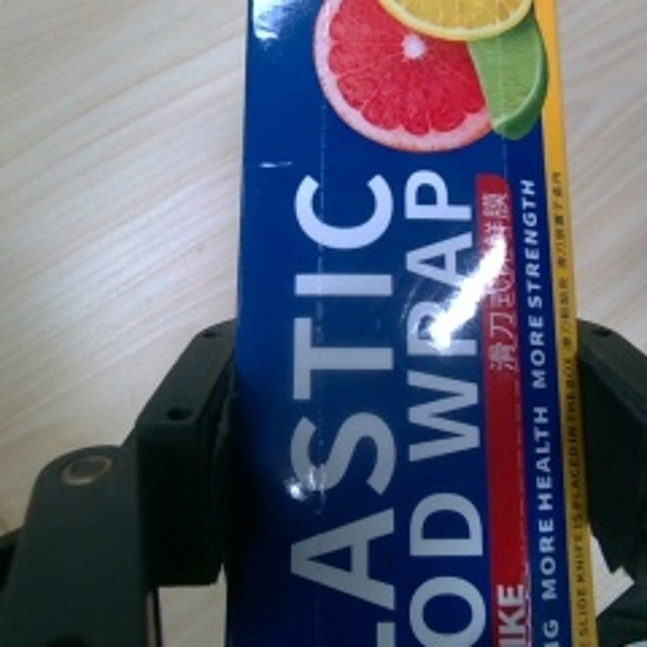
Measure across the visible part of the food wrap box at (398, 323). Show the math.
Physical size ~ 5.1 cm
Endpoints: (241, 323), (572, 323)
Size in the image = 572 - 241 = 331 px
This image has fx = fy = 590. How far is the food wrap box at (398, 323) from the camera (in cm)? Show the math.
Depth = focal length * physical size / size in the image = 590 * 5.1 / 331 = 9.1 cm
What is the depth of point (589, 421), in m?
0.09
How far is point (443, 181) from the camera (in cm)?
9.3
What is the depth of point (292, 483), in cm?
8.4
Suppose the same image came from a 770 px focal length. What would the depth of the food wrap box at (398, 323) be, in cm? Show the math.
Depth = focal length * physical size / size in the image = 770 * 5.1 / 331 = 11.9 cm
